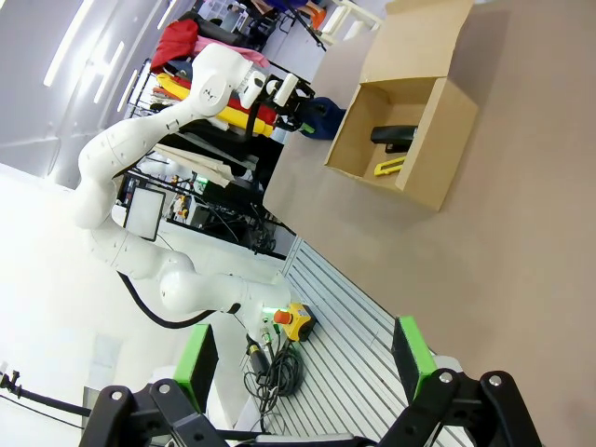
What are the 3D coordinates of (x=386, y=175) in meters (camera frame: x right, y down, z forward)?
(0.166, -0.103, 0.610)

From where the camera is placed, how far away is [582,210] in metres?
0.278

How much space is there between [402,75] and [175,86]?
5.402 ft

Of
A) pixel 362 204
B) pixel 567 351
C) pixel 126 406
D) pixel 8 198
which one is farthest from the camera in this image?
pixel 8 198

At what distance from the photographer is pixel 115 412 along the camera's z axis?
0.076m

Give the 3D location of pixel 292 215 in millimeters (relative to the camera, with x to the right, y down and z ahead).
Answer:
(-14, -41, 893)

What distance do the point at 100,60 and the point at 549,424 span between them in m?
5.147

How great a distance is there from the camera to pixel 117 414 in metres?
0.076

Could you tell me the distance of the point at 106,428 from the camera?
0.070m

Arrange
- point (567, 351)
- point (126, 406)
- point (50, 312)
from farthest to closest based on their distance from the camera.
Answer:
point (50, 312) → point (567, 351) → point (126, 406)

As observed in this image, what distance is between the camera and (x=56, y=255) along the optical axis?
1.644 meters

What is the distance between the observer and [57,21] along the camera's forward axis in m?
1.965

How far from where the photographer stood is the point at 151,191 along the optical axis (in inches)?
44.46

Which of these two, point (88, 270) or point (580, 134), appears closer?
point (580, 134)

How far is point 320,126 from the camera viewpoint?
31.09 inches

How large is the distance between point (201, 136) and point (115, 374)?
1.662m

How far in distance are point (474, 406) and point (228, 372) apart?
4.283 ft

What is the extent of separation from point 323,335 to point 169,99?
1652 mm

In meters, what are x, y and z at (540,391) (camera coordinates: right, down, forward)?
(0.256, 0.170, 0.262)

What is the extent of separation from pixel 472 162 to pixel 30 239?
2.121 m

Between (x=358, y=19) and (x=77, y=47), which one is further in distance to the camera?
(x=77, y=47)

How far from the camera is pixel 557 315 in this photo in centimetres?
27.7

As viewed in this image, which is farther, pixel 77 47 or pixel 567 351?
pixel 77 47
